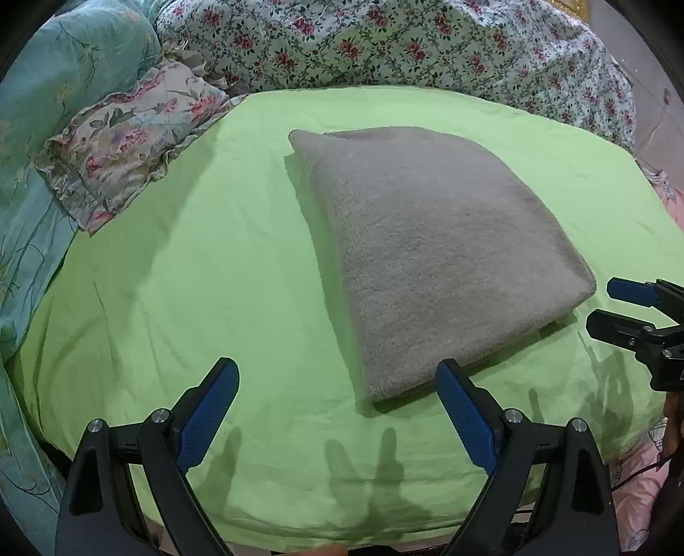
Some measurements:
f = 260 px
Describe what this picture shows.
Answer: A folded grey textured fabric item lies on a cloth-covered surface, with gripper jaws in the foreground and other bedding-like fabrics around the edges.
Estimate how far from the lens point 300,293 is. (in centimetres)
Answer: 22.2 cm.
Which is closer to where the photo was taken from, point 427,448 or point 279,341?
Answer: Point 427,448.
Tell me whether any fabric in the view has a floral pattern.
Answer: Yes, some does.
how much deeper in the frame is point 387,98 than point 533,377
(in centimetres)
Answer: 26.1 cm.
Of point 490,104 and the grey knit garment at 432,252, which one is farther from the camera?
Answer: Point 490,104.
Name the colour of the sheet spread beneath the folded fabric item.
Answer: The sheet is light green.
